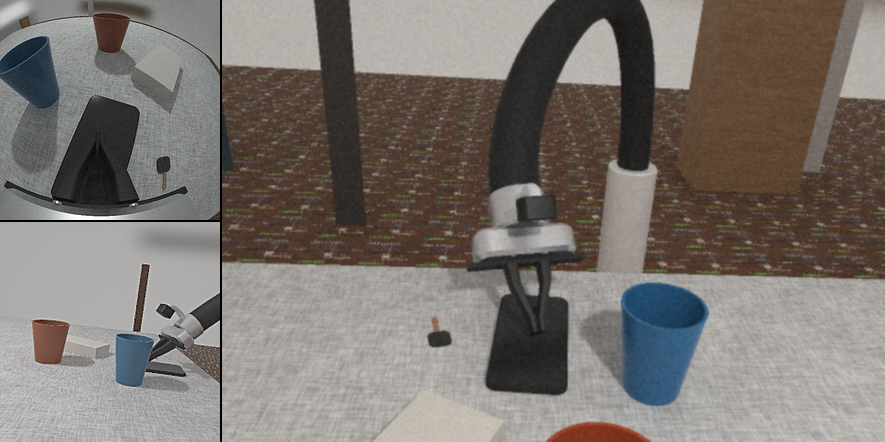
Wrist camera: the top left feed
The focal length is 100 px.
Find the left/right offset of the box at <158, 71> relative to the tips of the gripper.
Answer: 11.0 centimeters to the right.
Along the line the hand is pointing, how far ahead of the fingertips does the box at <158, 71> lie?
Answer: It's 8.1 centimeters.
